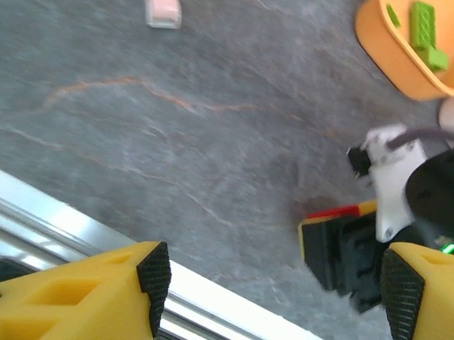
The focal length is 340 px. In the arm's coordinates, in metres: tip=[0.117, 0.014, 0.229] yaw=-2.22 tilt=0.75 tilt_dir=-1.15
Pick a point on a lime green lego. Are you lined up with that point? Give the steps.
Lime green lego: at (421, 14)
Spot straight below the gripper: (172, 217)
Offset right in the picture ~ 0.295 m
Offset up in the picture ~ 0.244 m
Picture right, in the arm's axes = (cos(yaw), sin(yaw)) = (cos(-2.22), sin(-2.22)) = (-0.605, -0.797)
Picture up, in the arm's axes = (-sin(yaw), cos(yaw)) = (0.797, -0.605)
Move = offset right * picture right + offset up * picture up = 0.295 * (-0.605, -0.797) + 0.244 * (0.797, -0.605) = (0.016, -0.383) m
New position = tip + move = (0.117, 0.014) + (0.016, -0.383) = (0.133, -0.369) m
Length of the move = sqrt(0.016**2 + (-0.383)**2) = 0.383 m
Lined up (within 0.02 m)? 0.383 >= 0.02, so no
